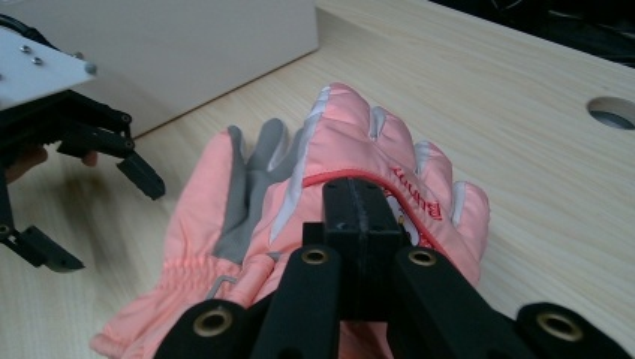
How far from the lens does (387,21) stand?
461mm

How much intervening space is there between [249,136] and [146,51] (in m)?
0.12

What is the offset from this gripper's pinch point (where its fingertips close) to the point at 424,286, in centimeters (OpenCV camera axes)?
(1.1, 1.4, -5.2)

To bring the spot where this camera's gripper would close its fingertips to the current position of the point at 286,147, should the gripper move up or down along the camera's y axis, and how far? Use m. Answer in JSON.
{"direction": "up", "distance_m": 0.034}

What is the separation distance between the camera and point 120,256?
0.25 meters

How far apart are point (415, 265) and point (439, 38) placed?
0.43 m

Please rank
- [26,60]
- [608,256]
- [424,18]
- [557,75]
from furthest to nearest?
[424,18]
[557,75]
[608,256]
[26,60]

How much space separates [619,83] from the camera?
13.02 inches

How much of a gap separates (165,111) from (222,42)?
9.4 cm

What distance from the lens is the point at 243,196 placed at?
232 millimetres

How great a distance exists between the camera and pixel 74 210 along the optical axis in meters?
0.29

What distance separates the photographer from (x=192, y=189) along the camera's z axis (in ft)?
0.75

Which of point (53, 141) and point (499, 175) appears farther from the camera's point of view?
point (499, 175)

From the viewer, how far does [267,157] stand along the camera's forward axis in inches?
10.59

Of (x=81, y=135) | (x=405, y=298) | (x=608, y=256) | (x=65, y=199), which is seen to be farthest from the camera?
(x=65, y=199)

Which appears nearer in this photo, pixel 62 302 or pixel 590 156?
pixel 62 302

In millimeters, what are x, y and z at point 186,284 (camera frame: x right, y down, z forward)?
(-81, 66, 202)

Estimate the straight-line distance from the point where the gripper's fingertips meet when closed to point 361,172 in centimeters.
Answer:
2.3

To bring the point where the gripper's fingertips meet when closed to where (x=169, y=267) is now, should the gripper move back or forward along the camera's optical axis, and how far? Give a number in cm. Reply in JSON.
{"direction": "forward", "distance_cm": 9.8}

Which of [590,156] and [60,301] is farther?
[590,156]

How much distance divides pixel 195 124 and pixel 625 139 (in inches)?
15.97

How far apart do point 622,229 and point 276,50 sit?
1.188 feet

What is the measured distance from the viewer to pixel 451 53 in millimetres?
394

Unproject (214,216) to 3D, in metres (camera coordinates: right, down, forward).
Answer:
(-0.069, 0.025, 0.220)

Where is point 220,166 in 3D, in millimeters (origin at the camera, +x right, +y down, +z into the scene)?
(-68, -9, 231)

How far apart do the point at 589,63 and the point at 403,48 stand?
0.660 ft

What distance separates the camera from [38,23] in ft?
0.80
